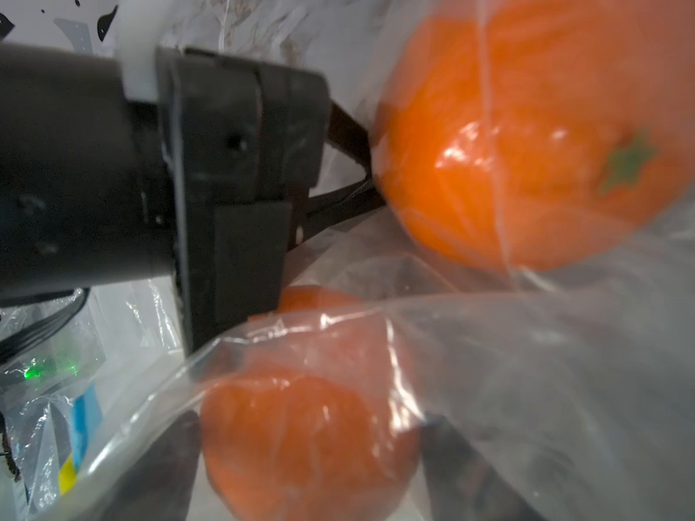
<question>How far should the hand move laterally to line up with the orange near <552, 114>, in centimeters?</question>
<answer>right by 4.6</answer>
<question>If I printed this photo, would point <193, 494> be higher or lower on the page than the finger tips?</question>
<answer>lower</answer>
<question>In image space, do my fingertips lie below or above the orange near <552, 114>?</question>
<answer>below</answer>
